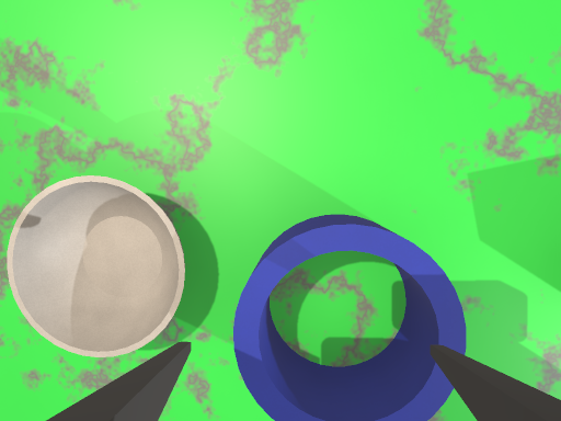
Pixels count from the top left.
Question: Camera-to-bowl near 95,266 range in mm?
Answer: 201 mm.

Question: What's the camera depth reading for the spot at 36,293 in mm?
Answer: I'd estimate 184 mm.

Question: Where along the depth axis is the spot at 355,297, counting from the camera in mm?
Answer: 197 mm, roughly.

Question: distance from camera to the spot at 515,117 in mm?
Answer: 184 mm.

Question: What distance is the spot at 441,38 from the camera at in mm?
Answer: About 183 mm.

